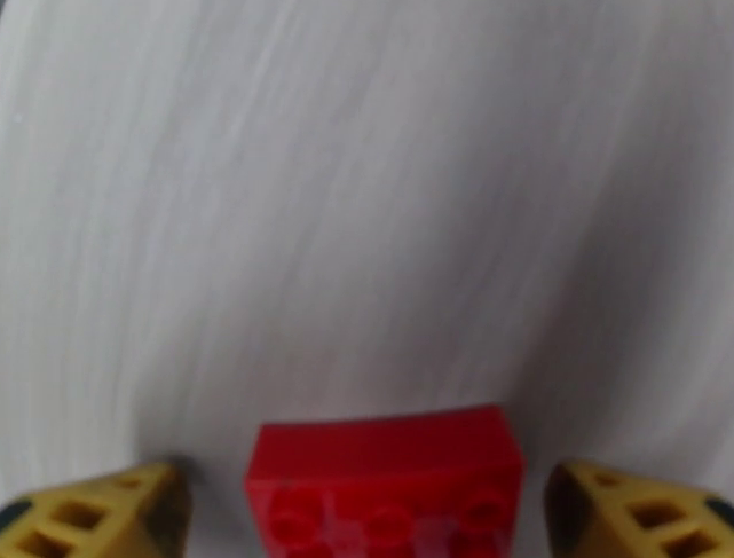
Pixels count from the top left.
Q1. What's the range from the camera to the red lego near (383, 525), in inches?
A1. 2.9 in

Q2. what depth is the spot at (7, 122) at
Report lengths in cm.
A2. 7.2 cm

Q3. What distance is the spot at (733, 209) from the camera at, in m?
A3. 0.081 m

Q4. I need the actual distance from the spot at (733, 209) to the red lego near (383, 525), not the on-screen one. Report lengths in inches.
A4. 3.8 in

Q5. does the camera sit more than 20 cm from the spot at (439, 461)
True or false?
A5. false

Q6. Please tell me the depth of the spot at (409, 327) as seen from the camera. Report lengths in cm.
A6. 8.6 cm

